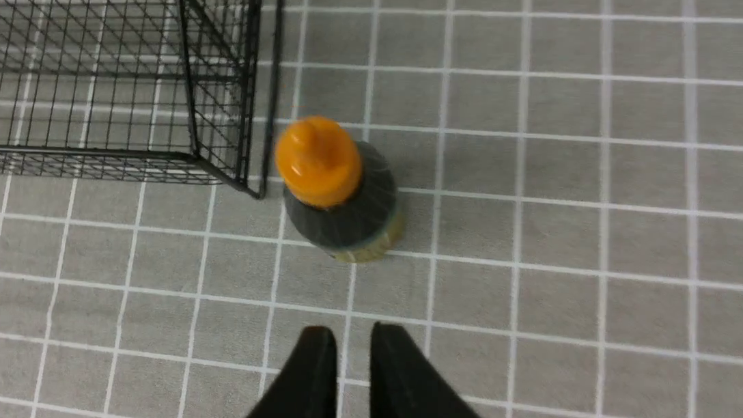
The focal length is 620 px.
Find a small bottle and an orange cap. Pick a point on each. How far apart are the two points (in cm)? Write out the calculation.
Small bottle: pixel (340, 185), depth ≈ 23.3 cm
Orange cap: pixel (319, 163), depth ≈ 22.5 cm
Gap in the image plane ≈ 1.1 cm
Depth gap = 23.3 − 22.5 = 0.8 cm
Straight-line distance = √(gap in the image plane² + depth gap²) = √(1.1² + 0.8²) = 1.4 cm
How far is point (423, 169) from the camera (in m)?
0.385
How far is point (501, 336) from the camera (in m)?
0.362
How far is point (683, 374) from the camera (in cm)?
34.6
